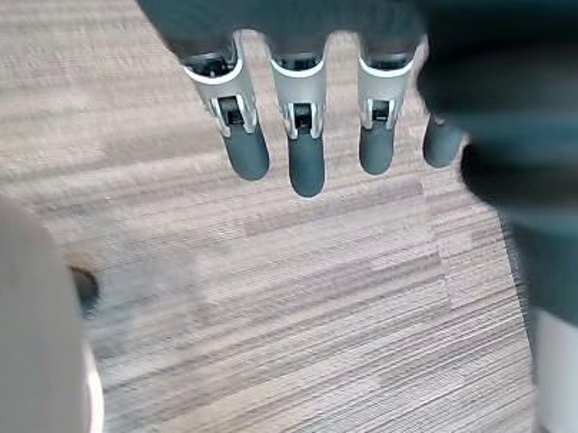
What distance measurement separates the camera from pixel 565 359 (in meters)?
0.058

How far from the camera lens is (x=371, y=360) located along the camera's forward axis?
598 mm

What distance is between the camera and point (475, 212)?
0.697 metres

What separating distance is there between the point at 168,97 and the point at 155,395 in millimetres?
351

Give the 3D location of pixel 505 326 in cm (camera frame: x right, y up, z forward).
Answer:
(37.0, -18.7, 69.3)

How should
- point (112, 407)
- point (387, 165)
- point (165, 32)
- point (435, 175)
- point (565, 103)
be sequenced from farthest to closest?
1. point (435, 175)
2. point (112, 407)
3. point (387, 165)
4. point (165, 32)
5. point (565, 103)

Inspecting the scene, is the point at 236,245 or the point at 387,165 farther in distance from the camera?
the point at 236,245

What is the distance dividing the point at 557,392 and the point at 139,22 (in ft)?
1.912

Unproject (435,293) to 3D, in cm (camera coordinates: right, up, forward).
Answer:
(23.1, -12.1, 65.0)

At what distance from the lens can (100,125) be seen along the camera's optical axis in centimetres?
51.3

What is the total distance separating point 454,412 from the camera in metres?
0.638

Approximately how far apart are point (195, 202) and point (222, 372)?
212 mm

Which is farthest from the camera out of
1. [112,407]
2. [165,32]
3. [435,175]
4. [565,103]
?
[435,175]

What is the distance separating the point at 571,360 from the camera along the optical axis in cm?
5.7

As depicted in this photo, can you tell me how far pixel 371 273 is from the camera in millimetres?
613

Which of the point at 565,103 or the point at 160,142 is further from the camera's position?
the point at 160,142

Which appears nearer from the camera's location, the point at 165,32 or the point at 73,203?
the point at 165,32

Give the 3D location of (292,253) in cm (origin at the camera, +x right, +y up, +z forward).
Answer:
(0.6, -5.0, 57.3)

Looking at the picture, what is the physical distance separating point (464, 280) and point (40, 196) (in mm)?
592

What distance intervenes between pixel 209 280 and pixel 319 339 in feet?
0.557

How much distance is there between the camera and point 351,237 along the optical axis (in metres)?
0.608

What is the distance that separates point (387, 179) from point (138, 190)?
0.345m

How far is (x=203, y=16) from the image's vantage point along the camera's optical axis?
8.2cm
